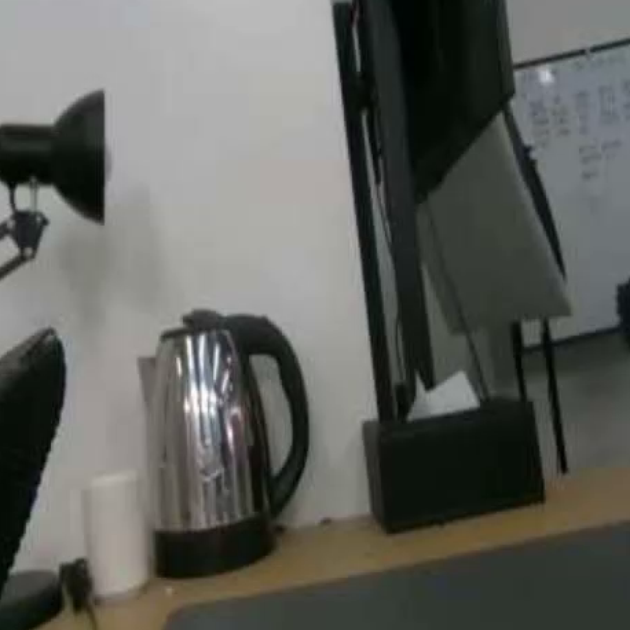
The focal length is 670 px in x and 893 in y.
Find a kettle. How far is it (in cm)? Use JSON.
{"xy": [220, 497], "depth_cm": 77.0}
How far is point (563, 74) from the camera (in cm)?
277.6
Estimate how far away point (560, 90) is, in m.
2.77
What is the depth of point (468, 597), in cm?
57.2
